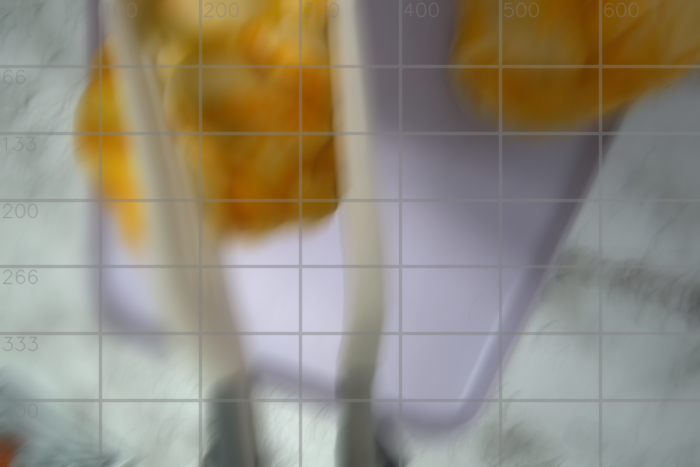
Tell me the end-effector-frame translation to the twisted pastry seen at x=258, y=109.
The TCP reaches the twisted pastry seen at x=258, y=109 after a tool-frame translation of 0.010 m to the left, 0.082 m up and 0.021 m forward.
